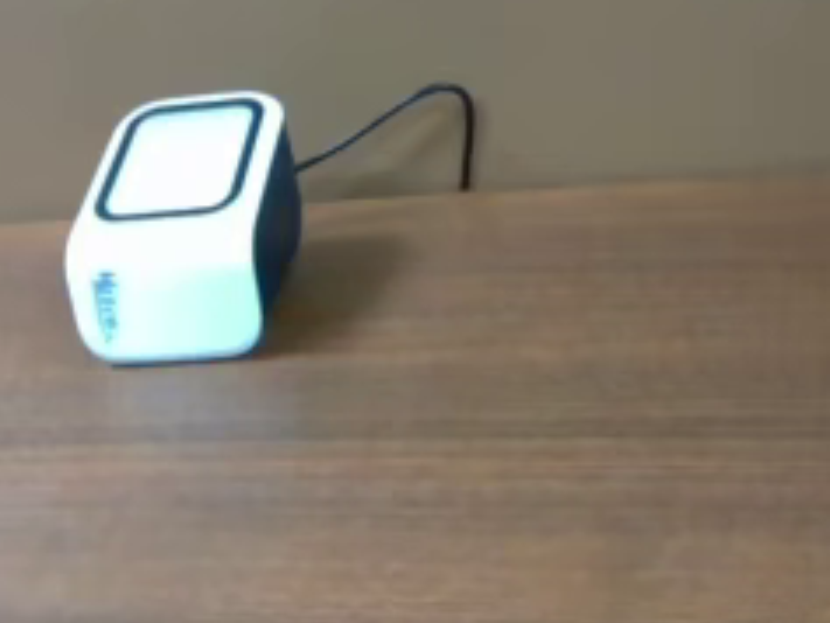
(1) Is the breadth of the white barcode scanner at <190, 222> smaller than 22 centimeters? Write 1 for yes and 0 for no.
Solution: 1
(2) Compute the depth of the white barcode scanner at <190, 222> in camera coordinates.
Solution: 50.4 centimeters
